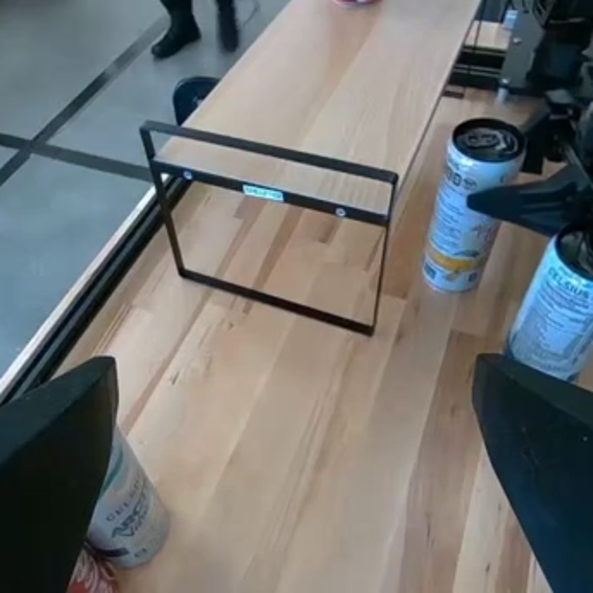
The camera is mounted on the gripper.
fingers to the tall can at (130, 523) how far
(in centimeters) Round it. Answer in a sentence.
From the end effector fingertips to the tall can at (130, 523) it is 28 cm.
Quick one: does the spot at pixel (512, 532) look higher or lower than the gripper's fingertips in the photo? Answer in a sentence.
The spot at pixel (512, 532) is lower in the photo.
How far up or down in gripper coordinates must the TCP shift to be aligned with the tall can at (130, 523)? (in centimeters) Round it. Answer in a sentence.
The gripper's vertical error to the tall can at (130, 523), expressed in its own frame, is 20 cm down.
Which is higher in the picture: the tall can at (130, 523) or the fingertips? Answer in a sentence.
The fingertips are higher in the picture.
